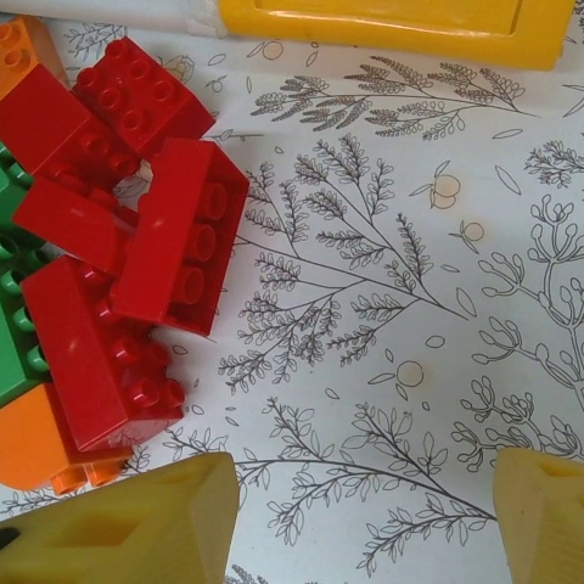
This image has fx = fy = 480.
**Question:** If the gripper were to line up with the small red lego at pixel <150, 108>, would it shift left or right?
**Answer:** Left.

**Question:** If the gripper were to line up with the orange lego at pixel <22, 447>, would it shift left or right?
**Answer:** Left.

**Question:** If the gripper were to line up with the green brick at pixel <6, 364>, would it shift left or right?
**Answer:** Left.

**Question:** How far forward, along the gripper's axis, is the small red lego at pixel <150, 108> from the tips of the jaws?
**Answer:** 12.7 cm.

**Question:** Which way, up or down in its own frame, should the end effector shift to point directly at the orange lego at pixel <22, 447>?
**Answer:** Down.

